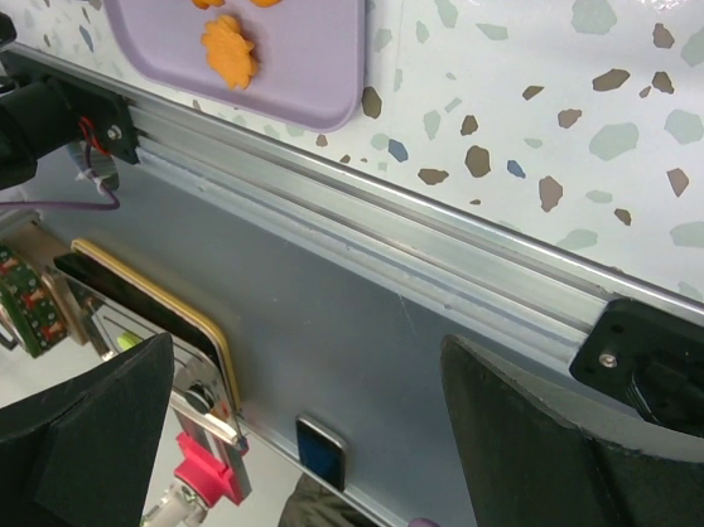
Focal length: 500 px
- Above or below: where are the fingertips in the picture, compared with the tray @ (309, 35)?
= below
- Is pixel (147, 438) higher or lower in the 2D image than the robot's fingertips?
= lower
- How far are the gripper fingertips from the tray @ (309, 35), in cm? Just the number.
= 20.6
